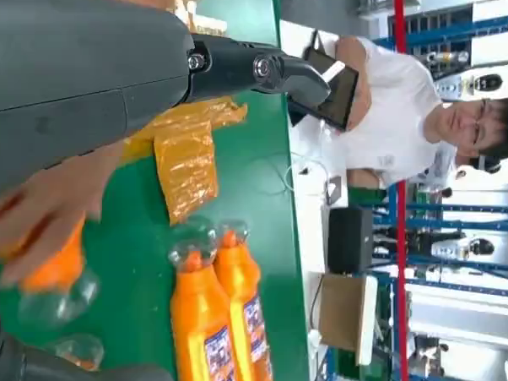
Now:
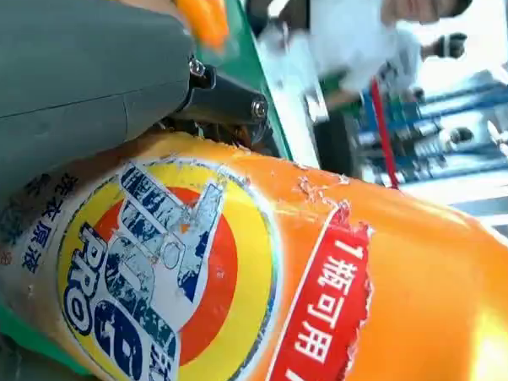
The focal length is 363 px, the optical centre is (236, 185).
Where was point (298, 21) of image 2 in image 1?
[336, 116]
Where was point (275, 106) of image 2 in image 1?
[295, 190]
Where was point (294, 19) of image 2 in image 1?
[334, 114]
